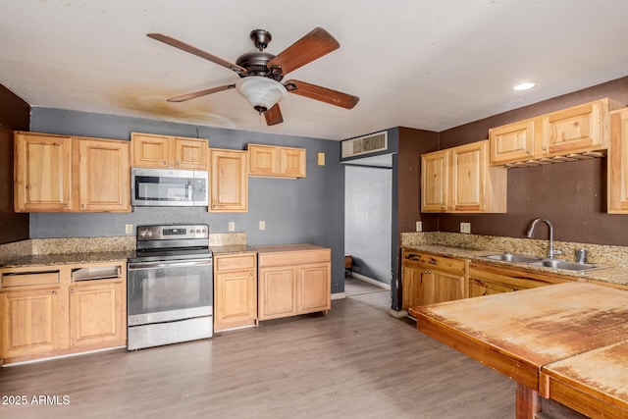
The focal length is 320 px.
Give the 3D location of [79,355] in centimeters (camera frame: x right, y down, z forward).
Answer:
(-216, 135, 292)

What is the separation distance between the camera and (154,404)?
2.20 m

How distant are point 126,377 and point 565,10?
3.83m

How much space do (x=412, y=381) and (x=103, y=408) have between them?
224 cm

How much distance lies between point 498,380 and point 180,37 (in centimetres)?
337

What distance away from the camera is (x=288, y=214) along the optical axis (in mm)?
4539

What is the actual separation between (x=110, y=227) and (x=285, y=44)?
2.86 m

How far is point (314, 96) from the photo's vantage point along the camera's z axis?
84.1 inches

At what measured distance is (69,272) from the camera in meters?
2.83

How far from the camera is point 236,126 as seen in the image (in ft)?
13.1

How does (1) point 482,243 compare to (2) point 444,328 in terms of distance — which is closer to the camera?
(2) point 444,328

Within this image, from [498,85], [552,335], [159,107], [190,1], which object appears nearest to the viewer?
[552,335]

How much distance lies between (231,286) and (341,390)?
1681 mm

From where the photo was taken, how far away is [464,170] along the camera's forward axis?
3506 mm

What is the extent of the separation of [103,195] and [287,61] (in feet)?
8.55

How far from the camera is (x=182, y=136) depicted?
148 inches

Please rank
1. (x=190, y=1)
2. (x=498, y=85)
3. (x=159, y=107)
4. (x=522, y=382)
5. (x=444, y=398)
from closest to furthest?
(x=522, y=382) < (x=190, y=1) < (x=444, y=398) < (x=498, y=85) < (x=159, y=107)

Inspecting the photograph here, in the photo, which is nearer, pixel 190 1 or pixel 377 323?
pixel 190 1

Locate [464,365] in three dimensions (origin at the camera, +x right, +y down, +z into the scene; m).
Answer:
(1.31, 1.36, 2.76)

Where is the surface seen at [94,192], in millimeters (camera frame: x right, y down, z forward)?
(-2210, -168, 3191)

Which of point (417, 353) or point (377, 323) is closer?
point (417, 353)

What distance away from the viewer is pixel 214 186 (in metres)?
3.67

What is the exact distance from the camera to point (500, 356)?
38.9 inches
